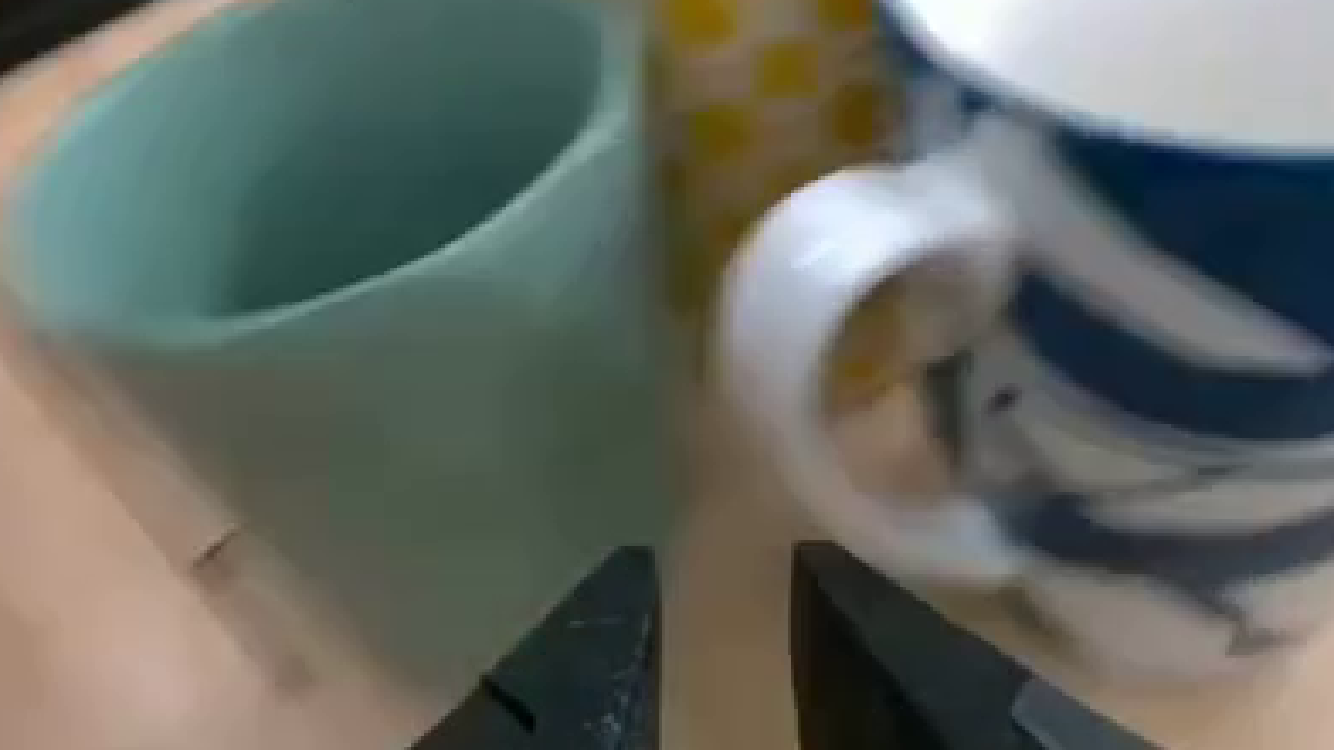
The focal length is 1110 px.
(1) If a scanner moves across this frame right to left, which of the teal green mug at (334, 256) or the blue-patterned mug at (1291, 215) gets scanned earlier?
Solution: The blue-patterned mug.
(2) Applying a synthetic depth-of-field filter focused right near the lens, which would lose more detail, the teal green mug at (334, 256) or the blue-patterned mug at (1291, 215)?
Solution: The teal green mug.
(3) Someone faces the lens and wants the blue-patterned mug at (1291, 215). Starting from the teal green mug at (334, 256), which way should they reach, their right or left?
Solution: Left.
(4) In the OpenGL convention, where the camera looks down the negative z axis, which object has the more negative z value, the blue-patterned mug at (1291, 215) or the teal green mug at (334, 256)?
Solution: The teal green mug.
